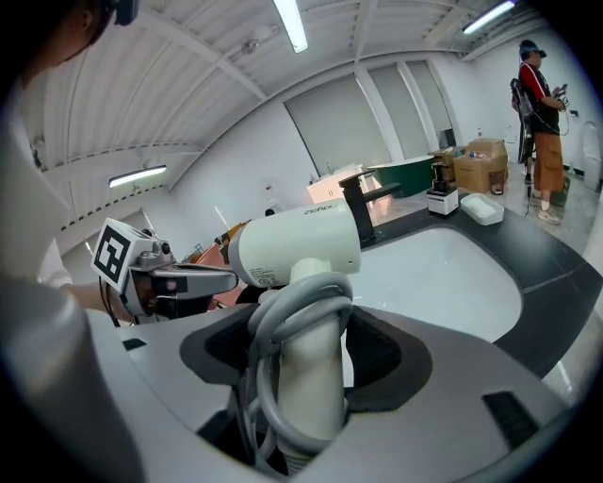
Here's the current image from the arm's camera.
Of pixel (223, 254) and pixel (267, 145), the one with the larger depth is pixel (223, 254).
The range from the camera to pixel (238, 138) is 2.61 metres.
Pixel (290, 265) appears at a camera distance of 0.11 metres.
